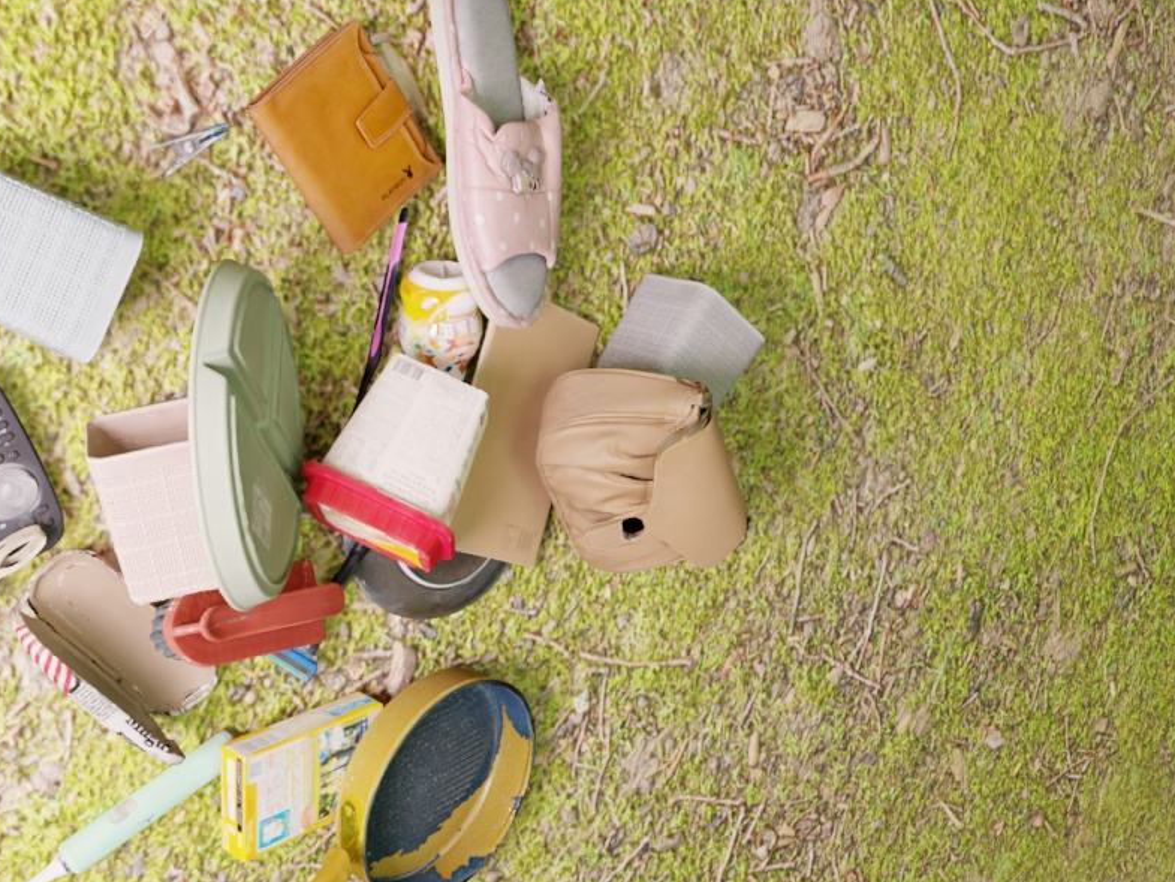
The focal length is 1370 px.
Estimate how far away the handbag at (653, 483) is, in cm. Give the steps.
Edge pixels: (538, 469), (733, 469)
Physical span across the view ≈ 15.6 cm
Apparent span = 733 − 538 = 195 px
Distance = focal length × physical span / apparent span = 1370 × 15.6 / 195 = 109.6 cm
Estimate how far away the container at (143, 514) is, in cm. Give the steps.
Edge pixels: (134, 409), (166, 600)
Physical span across the view ≈ 13.0 cm
Apparent span = √((166 − 134)² + (600 − 409)²) = 194 px
Distance = focal length × physical span / apparent span = 1370 × 13.0 / 194 = 91.8 cm
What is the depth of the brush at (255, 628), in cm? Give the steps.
Edge pixels: (163, 647), (343, 590)
Physical span across the view ≈ 13.3 cm
Apparent span = √((343 − 163)² + (647 − 590)²) = 189 px
Distance = focal length × physical span / apparent span = 1370 × 13.3 / 189 = 96.4 cm
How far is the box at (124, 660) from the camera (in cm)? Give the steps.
Edge pixels: (22, 599), (182, 757)
Physical span across the view ≈ 15.3 cm
Apparent span = √((182 − 22)² + (757 − 599)²) = 225 px
Distance = focal length × physical span / apparent span = 1370 × 15.3 / 225 = 93.2 cm
